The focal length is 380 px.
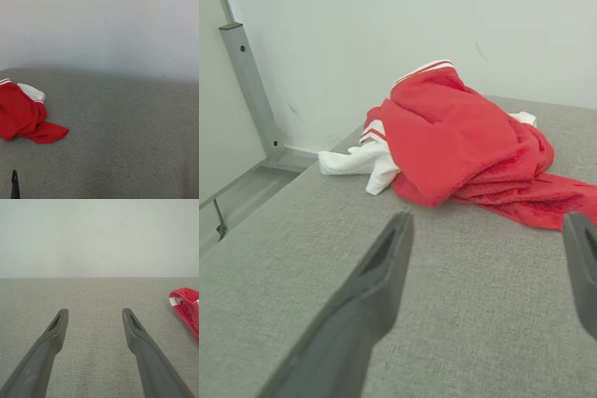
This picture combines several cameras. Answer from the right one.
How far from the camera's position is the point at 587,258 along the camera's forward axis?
81 millimetres

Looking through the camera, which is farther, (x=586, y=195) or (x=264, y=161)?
(x=264, y=161)

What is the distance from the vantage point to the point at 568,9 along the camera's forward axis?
537mm

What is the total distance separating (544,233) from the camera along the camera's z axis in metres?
0.270

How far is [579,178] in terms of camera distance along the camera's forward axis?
0.312 m

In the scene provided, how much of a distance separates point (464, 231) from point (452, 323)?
0.075 meters

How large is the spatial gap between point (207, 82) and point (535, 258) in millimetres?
773

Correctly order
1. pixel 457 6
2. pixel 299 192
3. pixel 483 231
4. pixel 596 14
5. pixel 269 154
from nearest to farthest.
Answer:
pixel 483 231 → pixel 299 192 → pixel 596 14 → pixel 457 6 → pixel 269 154

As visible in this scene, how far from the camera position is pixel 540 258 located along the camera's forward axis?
0.255 m

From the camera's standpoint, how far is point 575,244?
0.087 m

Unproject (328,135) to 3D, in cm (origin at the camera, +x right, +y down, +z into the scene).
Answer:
(-15.9, -15.1, 93.9)

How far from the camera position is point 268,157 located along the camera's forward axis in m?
0.986

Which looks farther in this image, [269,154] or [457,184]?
[269,154]

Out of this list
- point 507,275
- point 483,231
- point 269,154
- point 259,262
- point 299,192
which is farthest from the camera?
point 269,154

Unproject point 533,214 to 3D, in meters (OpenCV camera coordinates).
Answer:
(0.100, 0.012, 0.273)

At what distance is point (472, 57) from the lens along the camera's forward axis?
657 mm

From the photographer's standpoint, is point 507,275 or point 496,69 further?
point 496,69

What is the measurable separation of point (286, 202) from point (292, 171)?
0.698 meters

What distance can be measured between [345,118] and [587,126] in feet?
1.935

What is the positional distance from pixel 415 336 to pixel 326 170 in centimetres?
20.1

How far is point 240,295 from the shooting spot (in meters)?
0.295

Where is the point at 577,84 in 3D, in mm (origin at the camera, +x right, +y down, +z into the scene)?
(302, -197, 593)

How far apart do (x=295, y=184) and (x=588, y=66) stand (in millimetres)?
487
